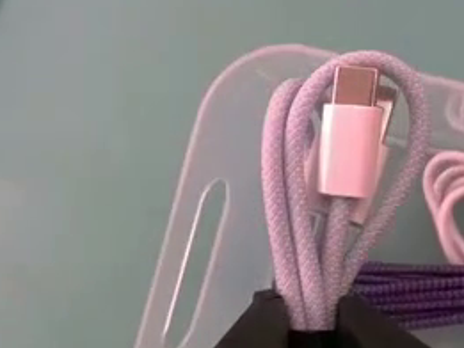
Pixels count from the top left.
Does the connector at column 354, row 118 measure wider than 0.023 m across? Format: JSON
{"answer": false}
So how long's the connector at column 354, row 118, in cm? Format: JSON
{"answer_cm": 2.5}
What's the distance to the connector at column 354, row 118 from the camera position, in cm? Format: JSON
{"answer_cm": 10.9}
